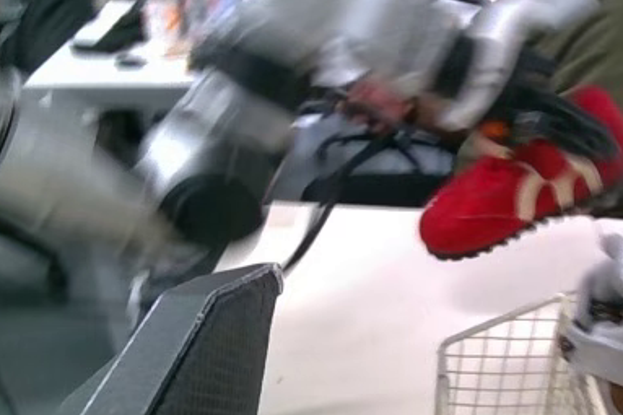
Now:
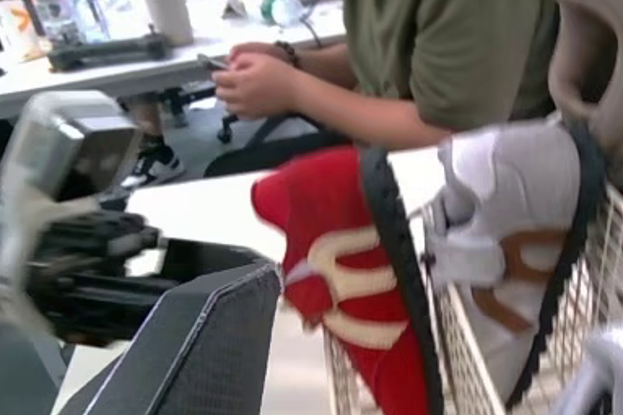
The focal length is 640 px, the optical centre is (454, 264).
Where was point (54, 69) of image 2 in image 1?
[190, 68]
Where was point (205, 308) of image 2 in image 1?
on the gripper
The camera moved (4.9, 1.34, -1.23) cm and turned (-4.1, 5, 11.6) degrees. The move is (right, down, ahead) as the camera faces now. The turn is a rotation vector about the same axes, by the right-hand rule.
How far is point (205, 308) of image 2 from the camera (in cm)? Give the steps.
Match in image 1: it moves with the camera, so can't triangulate
Depth by eye ~ 7.7 cm
